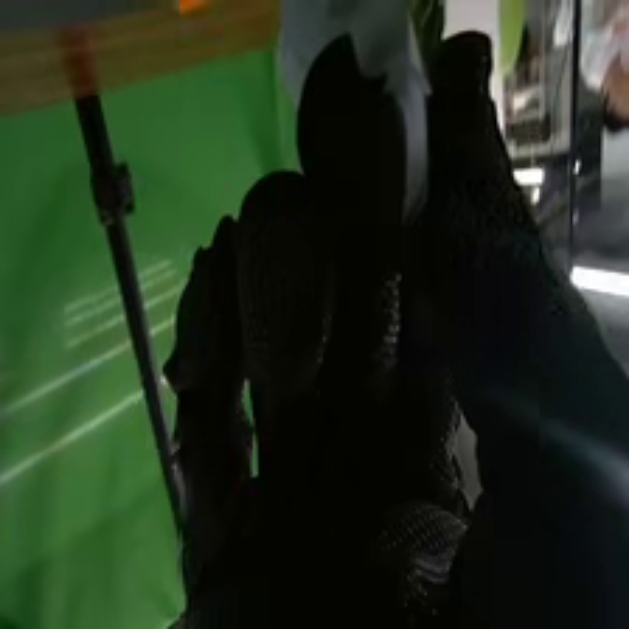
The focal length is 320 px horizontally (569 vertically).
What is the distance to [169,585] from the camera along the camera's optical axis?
4.219 ft

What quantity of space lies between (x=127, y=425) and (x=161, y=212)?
1.494ft

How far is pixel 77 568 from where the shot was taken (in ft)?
3.672

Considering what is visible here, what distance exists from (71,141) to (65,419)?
51.3 centimetres

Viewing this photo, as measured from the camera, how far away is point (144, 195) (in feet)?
3.573

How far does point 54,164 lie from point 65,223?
0.102 meters

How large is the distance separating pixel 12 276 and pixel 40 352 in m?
0.147

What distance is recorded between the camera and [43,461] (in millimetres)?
1034

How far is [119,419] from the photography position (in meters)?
1.136

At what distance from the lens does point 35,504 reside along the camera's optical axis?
1035mm

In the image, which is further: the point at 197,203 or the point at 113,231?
the point at 197,203

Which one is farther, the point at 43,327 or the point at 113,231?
the point at 43,327

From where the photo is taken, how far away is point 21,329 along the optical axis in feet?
3.178

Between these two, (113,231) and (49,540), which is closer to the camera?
(113,231)

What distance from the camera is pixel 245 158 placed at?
1237mm

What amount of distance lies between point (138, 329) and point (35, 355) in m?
0.946

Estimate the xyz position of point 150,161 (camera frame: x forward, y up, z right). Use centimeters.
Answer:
(108.5, 29.2, -57.5)

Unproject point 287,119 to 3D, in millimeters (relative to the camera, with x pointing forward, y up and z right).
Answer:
(1301, 446, -122)

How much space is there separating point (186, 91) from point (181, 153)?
0.123 m

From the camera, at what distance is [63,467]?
3.496 ft

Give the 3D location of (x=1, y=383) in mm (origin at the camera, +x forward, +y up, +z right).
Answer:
(959, -122, -961)
